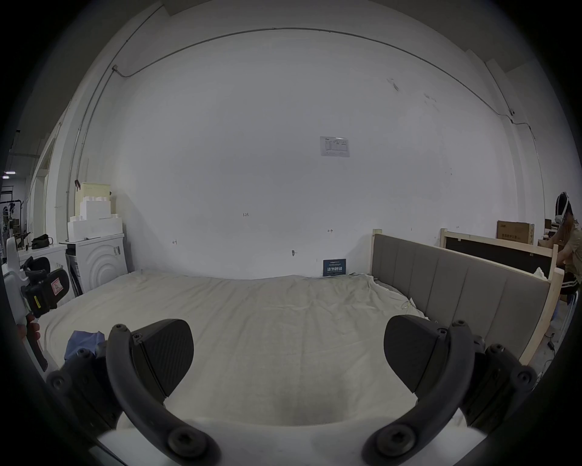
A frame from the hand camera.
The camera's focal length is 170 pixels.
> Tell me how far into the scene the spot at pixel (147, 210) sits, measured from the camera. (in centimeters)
119 cm.
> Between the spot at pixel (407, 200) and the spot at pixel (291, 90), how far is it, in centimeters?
134 cm.
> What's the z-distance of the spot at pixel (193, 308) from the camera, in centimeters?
72 cm.
